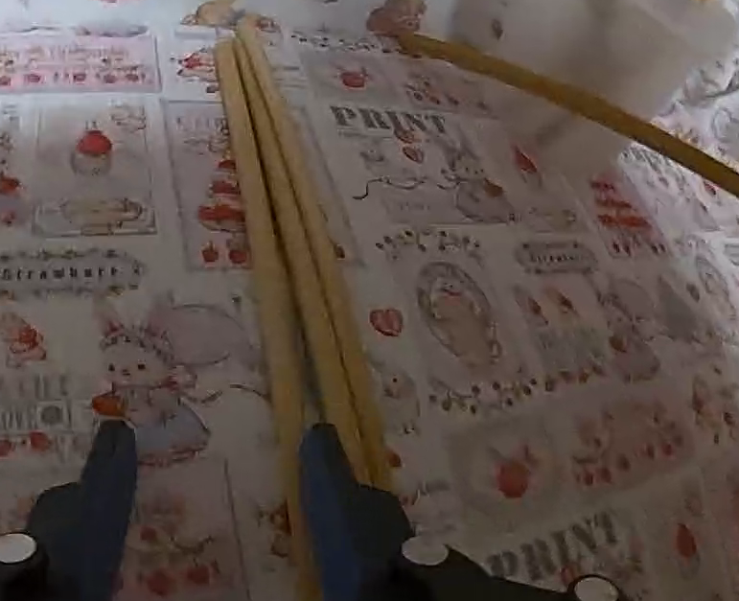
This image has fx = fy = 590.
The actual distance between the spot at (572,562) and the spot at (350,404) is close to 8.3 cm.
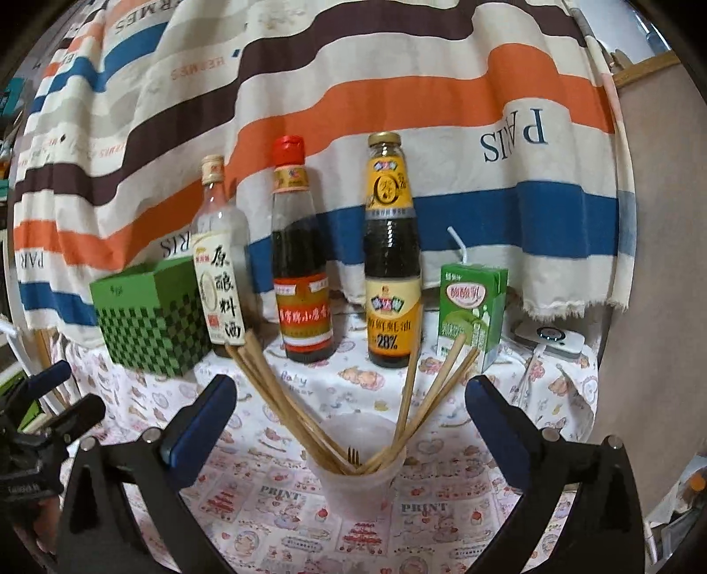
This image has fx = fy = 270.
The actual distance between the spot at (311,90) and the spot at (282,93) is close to 3.7 cm.
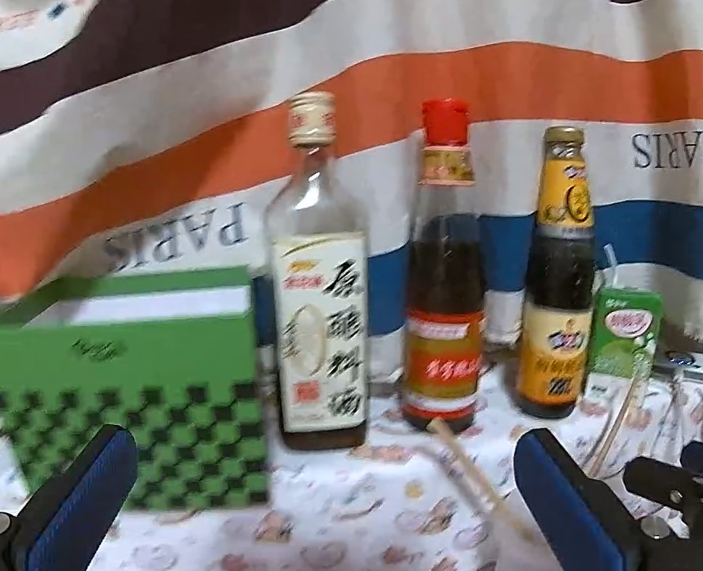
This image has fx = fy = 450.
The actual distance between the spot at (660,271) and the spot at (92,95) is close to 50.9 cm.
